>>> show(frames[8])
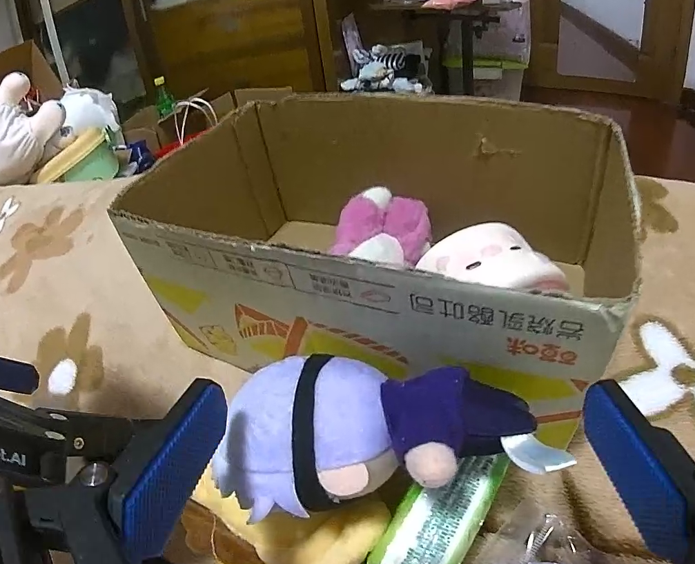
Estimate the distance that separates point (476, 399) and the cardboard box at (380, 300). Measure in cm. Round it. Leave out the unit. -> 5
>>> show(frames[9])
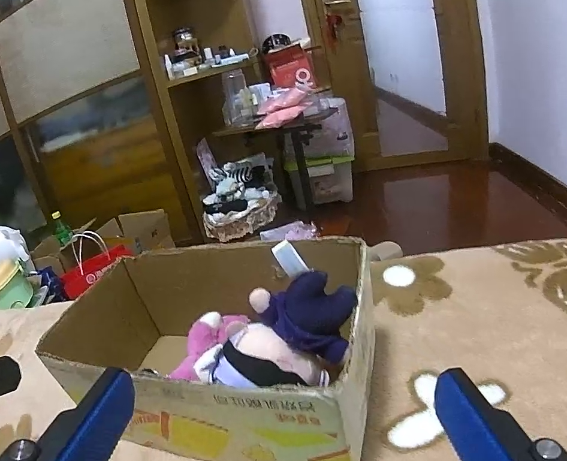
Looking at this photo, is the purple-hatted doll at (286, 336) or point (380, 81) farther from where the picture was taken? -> point (380, 81)
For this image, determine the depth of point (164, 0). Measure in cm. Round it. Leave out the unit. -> 120
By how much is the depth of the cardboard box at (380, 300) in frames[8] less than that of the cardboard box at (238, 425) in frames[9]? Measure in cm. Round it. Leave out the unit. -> 5
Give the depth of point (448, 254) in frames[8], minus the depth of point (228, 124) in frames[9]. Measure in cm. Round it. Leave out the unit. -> -110
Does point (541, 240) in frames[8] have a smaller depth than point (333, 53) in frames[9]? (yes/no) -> Yes.
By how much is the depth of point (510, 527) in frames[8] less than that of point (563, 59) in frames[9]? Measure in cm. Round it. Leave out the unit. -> 90
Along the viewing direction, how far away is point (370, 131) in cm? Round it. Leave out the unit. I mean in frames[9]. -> 187
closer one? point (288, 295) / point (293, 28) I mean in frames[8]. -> point (288, 295)
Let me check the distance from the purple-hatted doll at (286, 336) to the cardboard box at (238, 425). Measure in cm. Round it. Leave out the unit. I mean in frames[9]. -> 6
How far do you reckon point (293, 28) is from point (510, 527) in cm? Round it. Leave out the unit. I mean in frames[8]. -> 139
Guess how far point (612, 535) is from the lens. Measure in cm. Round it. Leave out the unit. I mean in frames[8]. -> 14
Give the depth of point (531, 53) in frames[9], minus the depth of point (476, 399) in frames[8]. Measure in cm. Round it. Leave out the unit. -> 115
